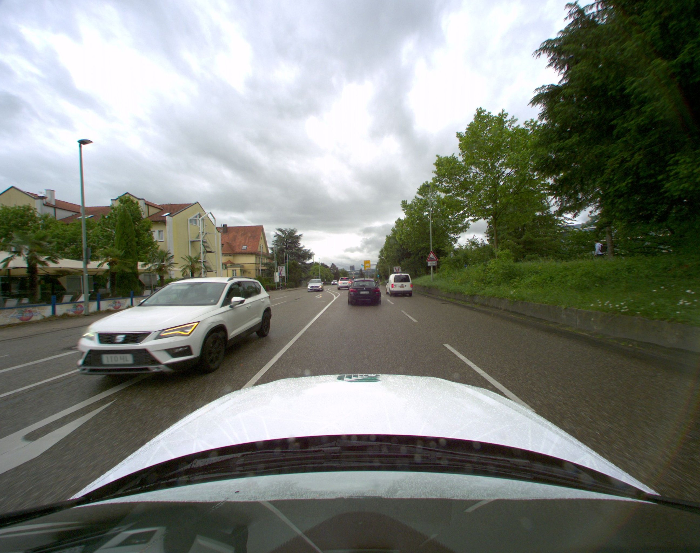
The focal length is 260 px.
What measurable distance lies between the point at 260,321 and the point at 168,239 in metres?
37.3

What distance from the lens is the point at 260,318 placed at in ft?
21.6

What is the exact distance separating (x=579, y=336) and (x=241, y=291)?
27.6 feet

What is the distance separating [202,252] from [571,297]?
44024mm

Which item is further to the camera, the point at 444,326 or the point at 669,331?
the point at 444,326

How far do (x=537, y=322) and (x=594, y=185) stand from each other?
155 inches

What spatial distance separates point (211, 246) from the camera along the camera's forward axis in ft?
144

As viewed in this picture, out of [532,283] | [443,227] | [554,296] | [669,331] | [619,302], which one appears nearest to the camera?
[669,331]

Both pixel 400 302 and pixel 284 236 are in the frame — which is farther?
pixel 284 236

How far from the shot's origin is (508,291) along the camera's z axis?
10.2 metres

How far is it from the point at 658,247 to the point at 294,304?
47.5 ft

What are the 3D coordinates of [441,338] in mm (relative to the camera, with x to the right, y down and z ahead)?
(2095, 1518, 6334)

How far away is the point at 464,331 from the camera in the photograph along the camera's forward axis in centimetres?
704

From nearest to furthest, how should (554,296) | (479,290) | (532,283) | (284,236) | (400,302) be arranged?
(554,296) < (532,283) < (479,290) < (400,302) < (284,236)

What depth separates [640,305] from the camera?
5.55m

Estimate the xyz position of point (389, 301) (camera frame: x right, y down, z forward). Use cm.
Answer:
(218, 162, 1642)

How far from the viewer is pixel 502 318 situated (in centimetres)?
951

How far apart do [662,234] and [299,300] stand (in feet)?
55.8

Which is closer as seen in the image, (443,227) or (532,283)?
(532,283)

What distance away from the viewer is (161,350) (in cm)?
382

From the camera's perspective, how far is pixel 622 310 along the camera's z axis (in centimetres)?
569

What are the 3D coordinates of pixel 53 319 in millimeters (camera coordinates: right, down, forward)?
(-13538, 1972, 11743)

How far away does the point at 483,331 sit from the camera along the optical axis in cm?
705
